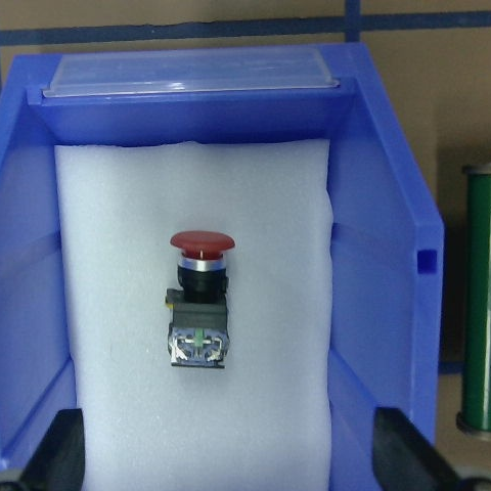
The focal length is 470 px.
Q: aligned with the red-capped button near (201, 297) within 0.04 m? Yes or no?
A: yes
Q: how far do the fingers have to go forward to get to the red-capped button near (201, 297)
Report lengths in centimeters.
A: 12.0
